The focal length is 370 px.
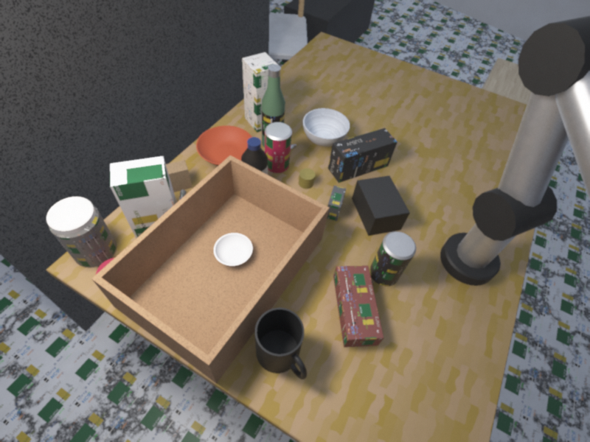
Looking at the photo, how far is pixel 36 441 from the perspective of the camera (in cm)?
117.7

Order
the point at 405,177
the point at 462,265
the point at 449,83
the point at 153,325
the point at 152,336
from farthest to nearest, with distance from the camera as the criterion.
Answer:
the point at 449,83
the point at 405,177
the point at 462,265
the point at 152,336
the point at 153,325

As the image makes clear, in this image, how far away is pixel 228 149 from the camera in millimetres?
1015

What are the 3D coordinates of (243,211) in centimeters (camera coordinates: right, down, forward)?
(-12.6, -2.2, 89.3)

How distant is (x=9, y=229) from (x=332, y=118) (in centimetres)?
90.1

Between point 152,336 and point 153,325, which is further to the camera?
point 152,336

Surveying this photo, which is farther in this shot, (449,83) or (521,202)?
(449,83)

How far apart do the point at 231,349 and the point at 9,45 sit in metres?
0.754

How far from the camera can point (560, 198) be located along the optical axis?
198.0 cm

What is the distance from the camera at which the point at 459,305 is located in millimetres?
789

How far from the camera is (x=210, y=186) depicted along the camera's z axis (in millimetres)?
808

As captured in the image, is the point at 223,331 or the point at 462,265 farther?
the point at 462,265

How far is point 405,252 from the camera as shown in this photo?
713mm

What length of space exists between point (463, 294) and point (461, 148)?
1.602 feet

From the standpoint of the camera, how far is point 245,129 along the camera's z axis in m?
1.076

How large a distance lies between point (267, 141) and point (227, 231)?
241 mm

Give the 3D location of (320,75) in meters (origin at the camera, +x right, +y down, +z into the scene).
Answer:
(0.087, -0.500, 1.267)

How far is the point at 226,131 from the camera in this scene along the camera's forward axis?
1.029 meters

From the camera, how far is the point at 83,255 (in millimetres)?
737

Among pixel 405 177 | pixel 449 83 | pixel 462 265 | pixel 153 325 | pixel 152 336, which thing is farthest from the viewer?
pixel 449 83

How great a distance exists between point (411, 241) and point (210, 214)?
17.91 inches

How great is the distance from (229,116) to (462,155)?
0.693 metres

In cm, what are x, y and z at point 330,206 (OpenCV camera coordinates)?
(8.4, -3.4, 86.3)
